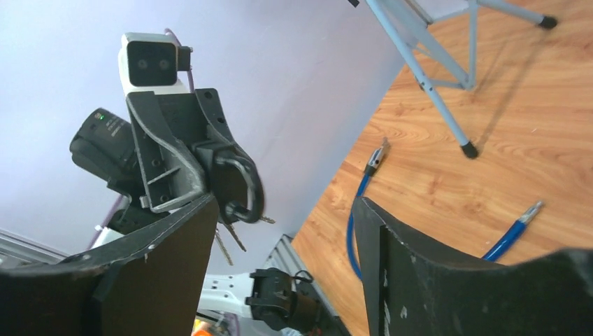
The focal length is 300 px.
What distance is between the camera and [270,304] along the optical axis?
0.49 metres

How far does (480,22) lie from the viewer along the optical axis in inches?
25.20

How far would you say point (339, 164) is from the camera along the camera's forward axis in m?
0.87

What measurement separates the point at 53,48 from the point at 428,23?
3.019 feet

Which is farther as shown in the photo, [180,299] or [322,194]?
[322,194]

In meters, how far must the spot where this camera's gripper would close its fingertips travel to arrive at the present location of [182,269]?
0.06

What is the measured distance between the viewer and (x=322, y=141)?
2.762 feet

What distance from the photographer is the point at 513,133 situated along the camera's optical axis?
1.447 feet

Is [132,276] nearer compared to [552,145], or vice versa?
[132,276]

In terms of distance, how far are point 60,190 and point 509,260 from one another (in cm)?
85.8

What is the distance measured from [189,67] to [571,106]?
481 mm

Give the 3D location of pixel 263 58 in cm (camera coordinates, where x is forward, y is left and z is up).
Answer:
(75.1, 7.6, 27.0)

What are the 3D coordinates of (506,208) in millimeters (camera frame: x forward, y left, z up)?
(394, -283, -57)

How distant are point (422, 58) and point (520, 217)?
51.0 cm

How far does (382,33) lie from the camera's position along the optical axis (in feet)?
2.73

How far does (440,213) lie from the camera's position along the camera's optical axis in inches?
18.75

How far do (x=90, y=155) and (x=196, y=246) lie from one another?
0.26 meters

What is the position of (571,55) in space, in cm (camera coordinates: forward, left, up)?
(43.2, -40.3, 16.0)

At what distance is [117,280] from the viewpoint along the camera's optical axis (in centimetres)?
6.6

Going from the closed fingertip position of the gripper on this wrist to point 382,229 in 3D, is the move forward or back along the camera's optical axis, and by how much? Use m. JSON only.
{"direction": "back", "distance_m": 0.053}

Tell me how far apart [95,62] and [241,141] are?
1.191 ft

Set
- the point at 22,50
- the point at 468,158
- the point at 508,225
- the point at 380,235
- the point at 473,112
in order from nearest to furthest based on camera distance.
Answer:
1. the point at 380,235
2. the point at 508,225
3. the point at 468,158
4. the point at 473,112
5. the point at 22,50

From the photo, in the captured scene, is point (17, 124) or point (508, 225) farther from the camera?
point (17, 124)

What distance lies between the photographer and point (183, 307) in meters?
0.10

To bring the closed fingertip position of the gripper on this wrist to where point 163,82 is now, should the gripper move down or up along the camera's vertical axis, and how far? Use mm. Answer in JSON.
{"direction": "up", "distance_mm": 96}

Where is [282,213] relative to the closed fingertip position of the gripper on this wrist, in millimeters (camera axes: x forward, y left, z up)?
(704, 24, -117)

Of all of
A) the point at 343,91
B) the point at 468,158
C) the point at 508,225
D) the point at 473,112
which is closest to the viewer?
the point at 508,225
